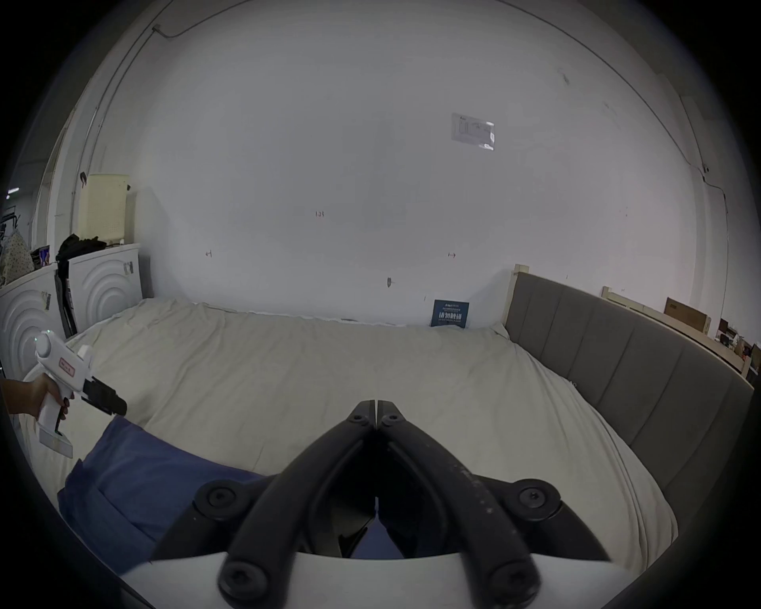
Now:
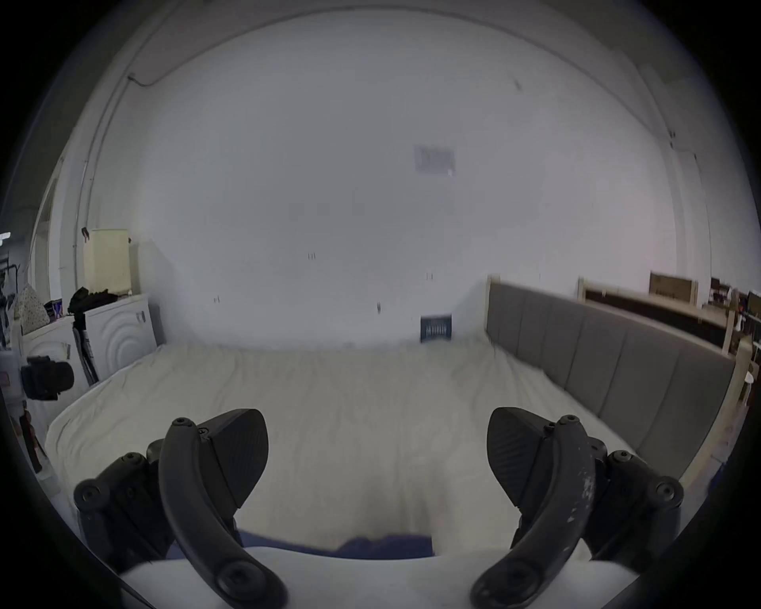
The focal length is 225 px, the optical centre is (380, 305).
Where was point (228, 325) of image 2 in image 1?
[219, 283]
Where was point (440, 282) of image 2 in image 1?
[462, 263]
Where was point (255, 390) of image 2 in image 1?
[230, 360]
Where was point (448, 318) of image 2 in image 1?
[465, 305]
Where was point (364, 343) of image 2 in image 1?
[367, 320]
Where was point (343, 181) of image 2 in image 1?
[367, 135]
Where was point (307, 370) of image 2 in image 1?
[296, 344]
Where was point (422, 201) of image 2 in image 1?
[454, 170]
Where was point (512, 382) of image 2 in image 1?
[538, 391]
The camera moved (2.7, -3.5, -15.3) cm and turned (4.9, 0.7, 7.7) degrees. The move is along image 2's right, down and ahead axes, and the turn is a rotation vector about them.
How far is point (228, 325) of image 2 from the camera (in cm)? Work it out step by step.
Match in image 1: (219, 283)
Lens distortion: too large to triangulate
Depth ≈ 115.2 cm
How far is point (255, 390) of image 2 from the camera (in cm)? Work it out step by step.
Match in image 1: (230, 360)
Lens distortion: too large to triangulate
Depth ≈ 67.5 cm
